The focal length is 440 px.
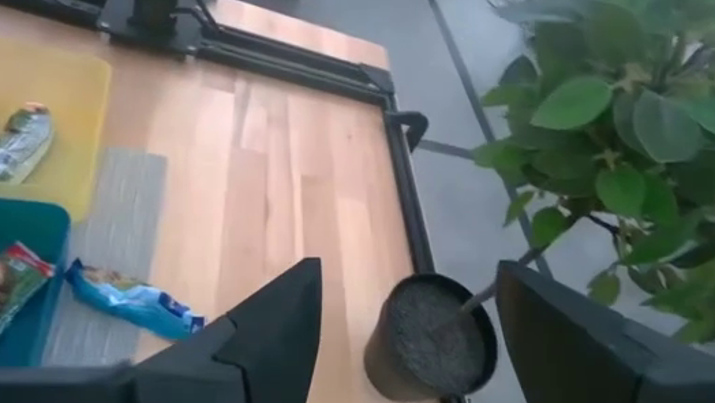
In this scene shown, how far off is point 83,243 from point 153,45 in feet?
1.013

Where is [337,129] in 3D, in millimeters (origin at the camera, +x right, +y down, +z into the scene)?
(-29, -110, 675)

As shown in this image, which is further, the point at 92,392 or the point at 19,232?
the point at 19,232

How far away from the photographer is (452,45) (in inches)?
112.83

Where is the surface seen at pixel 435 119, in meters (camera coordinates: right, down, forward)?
(0.407, -0.421, 2.279)

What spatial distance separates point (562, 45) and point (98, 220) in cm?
43.7

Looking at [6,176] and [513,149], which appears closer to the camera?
[513,149]

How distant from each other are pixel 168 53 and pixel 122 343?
41.2 centimetres

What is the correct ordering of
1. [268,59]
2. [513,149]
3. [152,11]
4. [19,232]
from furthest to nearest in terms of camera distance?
[268,59] > [152,11] > [19,232] > [513,149]

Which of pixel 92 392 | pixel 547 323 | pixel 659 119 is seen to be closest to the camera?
pixel 92 392

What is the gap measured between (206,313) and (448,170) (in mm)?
1750

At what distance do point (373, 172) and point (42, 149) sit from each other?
0.394 meters

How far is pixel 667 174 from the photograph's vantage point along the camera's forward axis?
18.2 cm

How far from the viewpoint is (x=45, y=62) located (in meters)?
0.482

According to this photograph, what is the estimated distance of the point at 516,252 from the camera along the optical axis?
189.6cm

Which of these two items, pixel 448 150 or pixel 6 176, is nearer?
pixel 6 176

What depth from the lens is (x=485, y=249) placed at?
183.3 cm

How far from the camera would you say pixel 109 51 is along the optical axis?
0.587 m

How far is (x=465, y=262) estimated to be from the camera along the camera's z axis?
1748mm

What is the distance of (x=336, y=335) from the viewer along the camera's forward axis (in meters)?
0.466

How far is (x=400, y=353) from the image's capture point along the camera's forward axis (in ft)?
1.253

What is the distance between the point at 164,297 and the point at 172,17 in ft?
1.350

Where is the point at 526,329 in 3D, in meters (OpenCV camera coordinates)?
(0.035, 0.027, 0.089)
